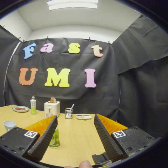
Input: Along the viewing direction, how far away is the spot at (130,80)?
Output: 29.6in
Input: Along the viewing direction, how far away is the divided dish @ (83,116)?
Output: 27.6in
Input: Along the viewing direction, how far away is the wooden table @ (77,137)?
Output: 12.9in
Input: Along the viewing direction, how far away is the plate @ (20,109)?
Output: 22.7in
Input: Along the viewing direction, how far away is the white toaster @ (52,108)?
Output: 24.6in
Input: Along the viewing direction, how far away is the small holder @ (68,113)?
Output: 26.9in
